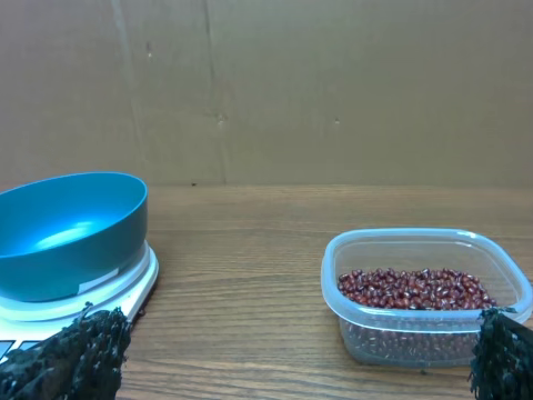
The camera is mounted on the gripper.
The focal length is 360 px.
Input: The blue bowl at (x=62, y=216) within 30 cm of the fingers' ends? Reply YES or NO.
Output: NO
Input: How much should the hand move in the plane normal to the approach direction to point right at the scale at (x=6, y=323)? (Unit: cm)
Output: left: 26.5 and down: 16.1
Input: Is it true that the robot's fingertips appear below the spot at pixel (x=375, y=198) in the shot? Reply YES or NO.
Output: YES
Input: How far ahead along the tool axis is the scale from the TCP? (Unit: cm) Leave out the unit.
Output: 16.7
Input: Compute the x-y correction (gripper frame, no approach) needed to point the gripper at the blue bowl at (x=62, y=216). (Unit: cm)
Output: left: 27.9 and down: 11.7
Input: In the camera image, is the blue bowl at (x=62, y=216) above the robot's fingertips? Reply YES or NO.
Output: YES
